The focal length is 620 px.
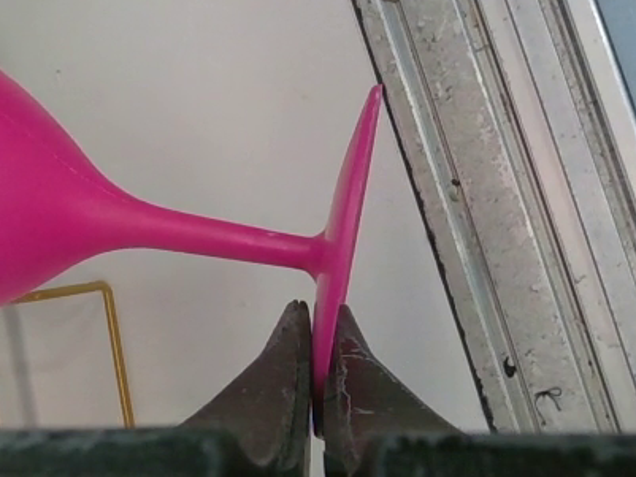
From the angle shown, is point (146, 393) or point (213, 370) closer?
point (213, 370)

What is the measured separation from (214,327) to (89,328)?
0.09 metres

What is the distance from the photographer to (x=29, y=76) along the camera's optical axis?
0.36 m

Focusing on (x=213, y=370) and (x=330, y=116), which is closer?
(x=330, y=116)

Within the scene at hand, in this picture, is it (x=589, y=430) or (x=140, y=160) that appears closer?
(x=589, y=430)

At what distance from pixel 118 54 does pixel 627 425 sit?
302 millimetres

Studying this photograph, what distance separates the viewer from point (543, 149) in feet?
0.80

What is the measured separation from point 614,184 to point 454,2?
0.321ft

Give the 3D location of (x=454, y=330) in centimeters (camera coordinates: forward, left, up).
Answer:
(26.4, -5.9, -4.0)

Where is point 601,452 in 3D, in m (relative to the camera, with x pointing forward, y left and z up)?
(0.033, -0.016, -0.012)

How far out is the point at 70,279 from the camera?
362mm

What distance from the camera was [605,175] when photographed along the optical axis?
233mm

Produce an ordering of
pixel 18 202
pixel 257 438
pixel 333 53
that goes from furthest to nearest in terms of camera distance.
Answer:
pixel 333 53, pixel 18 202, pixel 257 438

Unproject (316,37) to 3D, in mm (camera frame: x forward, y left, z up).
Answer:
(282, 1, 92)

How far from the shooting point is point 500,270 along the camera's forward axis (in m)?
0.25

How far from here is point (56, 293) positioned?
0.37 metres

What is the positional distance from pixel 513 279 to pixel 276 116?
0.13m

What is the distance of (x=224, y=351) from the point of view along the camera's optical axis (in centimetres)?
31.7

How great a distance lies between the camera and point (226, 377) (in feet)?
1.04

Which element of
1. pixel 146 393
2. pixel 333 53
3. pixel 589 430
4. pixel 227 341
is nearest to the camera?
pixel 589 430

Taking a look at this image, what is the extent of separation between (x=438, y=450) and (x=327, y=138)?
25.7cm

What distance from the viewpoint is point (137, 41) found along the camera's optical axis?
0.33m

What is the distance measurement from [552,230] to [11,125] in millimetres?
196
